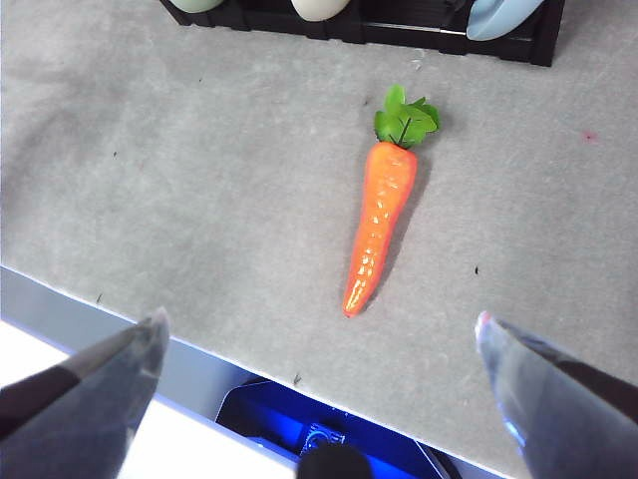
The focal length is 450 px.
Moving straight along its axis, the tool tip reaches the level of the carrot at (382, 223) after 21.5 centimeters.
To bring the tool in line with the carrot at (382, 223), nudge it right.
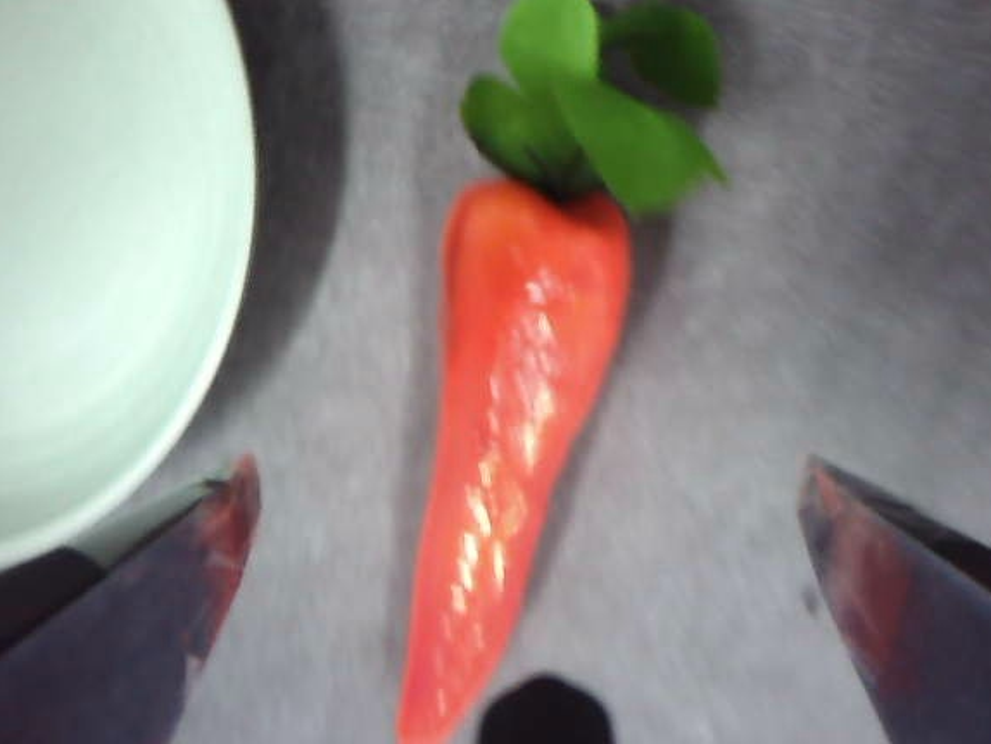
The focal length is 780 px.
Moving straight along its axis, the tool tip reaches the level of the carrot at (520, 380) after 3.3 centimeters.
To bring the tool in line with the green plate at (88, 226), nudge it left.
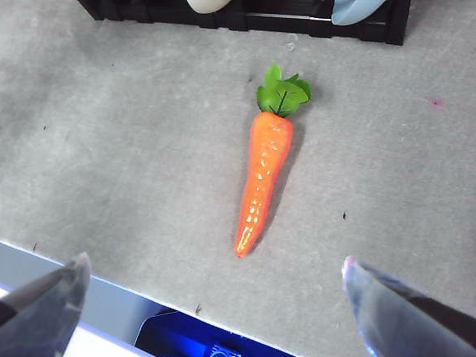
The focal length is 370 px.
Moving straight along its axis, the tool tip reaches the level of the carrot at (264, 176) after 21.7 centimeters.
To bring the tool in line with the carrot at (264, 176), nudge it right.
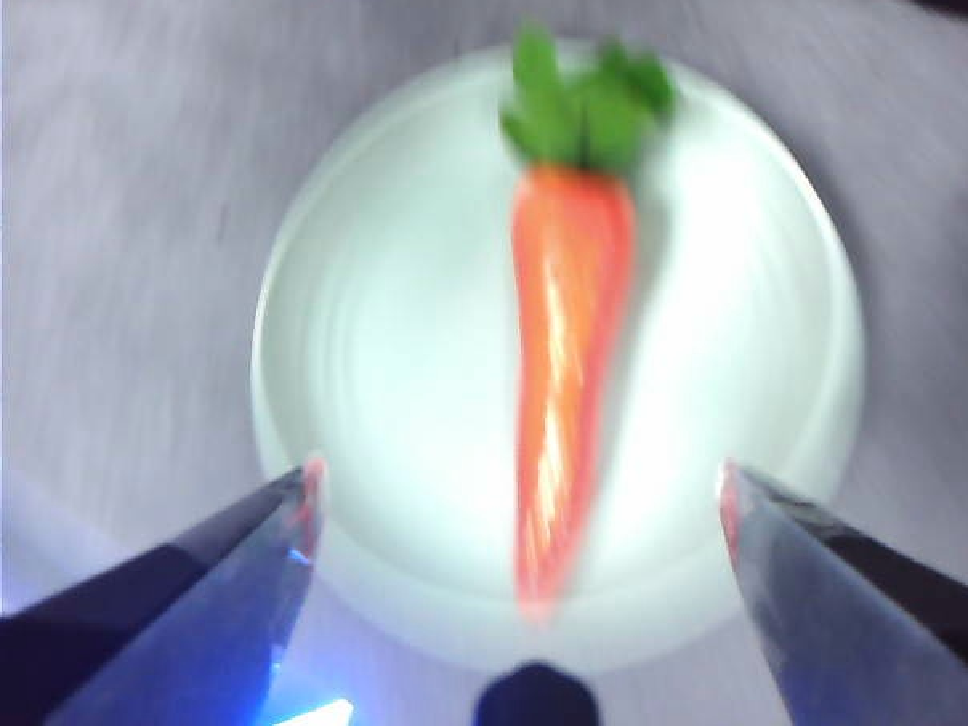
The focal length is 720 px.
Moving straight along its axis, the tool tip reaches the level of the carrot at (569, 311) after 9.7 centimeters.
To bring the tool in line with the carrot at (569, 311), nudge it right.
